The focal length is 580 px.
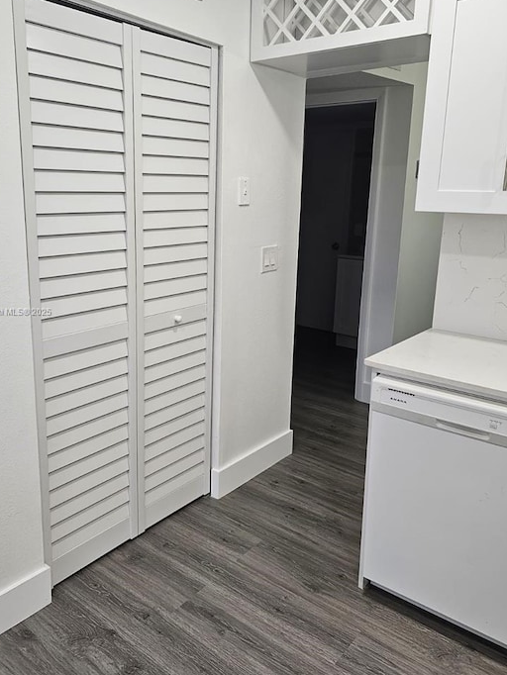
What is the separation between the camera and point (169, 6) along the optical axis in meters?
2.08

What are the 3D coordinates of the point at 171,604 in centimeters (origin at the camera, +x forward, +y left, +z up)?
(212, 29, -96)

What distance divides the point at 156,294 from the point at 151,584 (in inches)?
43.5

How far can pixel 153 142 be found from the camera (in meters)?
2.16

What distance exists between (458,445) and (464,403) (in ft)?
0.48

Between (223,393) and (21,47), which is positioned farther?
(223,393)

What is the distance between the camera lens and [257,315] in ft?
9.35

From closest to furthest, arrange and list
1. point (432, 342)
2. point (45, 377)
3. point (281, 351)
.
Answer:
point (45, 377) < point (432, 342) < point (281, 351)

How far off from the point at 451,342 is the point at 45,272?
1552 millimetres

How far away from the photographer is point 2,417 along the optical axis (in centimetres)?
182

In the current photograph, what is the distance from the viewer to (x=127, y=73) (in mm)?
1990

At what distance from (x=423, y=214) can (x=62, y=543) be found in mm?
2932

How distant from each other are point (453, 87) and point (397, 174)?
1618mm

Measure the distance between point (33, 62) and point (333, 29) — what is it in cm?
119

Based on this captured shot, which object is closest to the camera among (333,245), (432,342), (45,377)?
(45,377)

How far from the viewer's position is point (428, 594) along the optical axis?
2061 millimetres

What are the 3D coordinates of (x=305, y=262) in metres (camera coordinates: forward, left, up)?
(5.98, -0.53, 0.77)

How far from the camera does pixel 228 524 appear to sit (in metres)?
2.63

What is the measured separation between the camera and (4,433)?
1.84 m

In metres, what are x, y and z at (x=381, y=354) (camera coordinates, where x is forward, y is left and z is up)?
(2.12, -0.46, -0.06)

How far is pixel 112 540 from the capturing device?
237 centimetres

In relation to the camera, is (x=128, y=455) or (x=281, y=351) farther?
(x=281, y=351)

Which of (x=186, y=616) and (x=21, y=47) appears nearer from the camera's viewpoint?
(x=21, y=47)
